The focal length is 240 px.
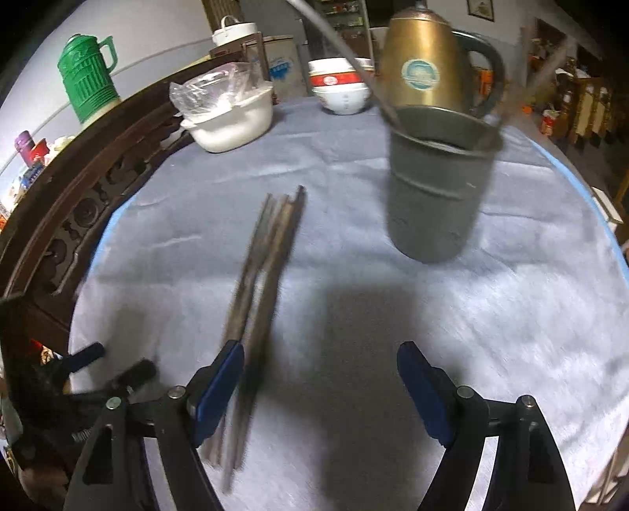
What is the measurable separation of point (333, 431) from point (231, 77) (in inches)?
17.65

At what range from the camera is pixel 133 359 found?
16.9 cm

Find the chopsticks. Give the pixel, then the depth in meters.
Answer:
[263,275], 0.189 meters

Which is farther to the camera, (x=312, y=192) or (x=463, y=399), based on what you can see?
(x=312, y=192)

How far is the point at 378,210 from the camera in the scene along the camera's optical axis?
0.700ft

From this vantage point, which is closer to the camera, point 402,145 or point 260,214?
point 402,145

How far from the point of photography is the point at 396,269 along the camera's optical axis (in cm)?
17.5

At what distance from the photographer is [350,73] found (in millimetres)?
285

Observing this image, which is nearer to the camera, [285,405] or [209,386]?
[209,386]

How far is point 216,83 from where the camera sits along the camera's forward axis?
0.258m

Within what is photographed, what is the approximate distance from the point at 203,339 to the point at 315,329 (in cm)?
9.1

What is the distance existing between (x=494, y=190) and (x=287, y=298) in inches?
9.96

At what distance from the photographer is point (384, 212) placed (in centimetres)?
21.1

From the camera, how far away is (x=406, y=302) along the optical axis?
0.522 ft

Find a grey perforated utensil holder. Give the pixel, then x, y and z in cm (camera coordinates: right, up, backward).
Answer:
(436, 189), at (6.7, 5.0, -11.8)

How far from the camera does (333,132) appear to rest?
12.90 inches

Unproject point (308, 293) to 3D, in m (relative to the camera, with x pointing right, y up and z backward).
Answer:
(-0.007, -0.012, -0.177)

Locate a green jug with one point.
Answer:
(86,79)

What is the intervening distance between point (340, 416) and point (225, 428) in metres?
0.078

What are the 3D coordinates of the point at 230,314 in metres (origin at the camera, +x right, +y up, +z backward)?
(-0.068, -0.029, -0.177)
